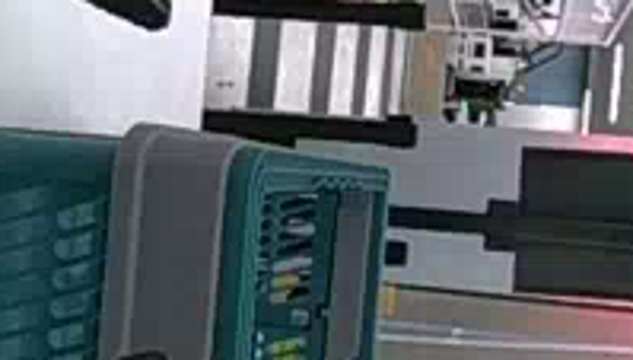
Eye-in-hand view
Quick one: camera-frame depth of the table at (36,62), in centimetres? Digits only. 52.7
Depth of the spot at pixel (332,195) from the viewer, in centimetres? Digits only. 57.0
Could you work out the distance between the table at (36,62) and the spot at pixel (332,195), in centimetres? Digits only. 23.3
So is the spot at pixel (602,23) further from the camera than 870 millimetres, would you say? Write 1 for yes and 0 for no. 1
